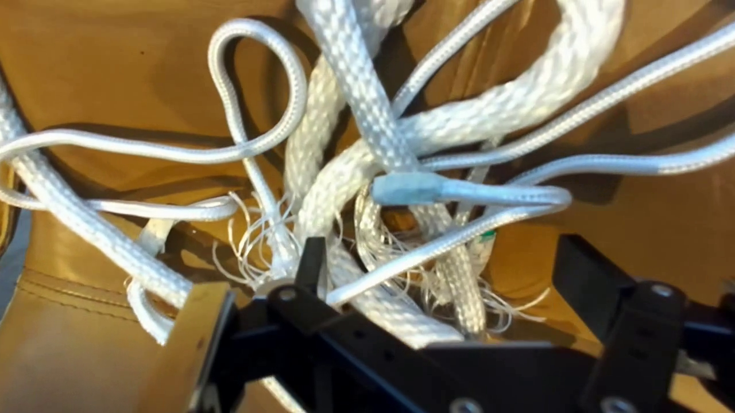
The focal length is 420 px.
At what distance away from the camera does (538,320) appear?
20.5 cm

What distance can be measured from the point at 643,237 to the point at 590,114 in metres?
0.060

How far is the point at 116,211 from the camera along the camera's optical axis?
0.222 metres

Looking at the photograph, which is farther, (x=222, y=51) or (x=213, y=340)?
(x=222, y=51)

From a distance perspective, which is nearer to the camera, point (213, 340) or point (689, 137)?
point (213, 340)

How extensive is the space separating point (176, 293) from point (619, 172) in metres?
0.203

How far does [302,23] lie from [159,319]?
0.516 feet

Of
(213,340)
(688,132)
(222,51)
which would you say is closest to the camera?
(213,340)

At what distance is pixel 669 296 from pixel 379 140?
10.2cm

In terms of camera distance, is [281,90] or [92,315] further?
[92,315]

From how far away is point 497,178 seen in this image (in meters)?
0.174

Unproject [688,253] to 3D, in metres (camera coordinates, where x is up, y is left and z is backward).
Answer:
(-0.019, -0.128, -0.168)

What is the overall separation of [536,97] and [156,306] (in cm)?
20.4

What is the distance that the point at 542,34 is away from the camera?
0.471 feet

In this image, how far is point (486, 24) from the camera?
5.75 inches

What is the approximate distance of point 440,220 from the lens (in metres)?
0.178

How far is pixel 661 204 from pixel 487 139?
70mm

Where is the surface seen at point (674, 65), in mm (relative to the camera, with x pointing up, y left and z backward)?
(45, -97, -133)

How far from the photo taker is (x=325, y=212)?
18.9 cm

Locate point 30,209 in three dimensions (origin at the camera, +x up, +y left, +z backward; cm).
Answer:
(-0.1, 18.4, -23.1)

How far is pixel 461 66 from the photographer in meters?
0.154

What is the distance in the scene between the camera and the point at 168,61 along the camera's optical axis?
0.178 meters

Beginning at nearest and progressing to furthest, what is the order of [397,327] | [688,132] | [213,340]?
[213,340] < [688,132] < [397,327]
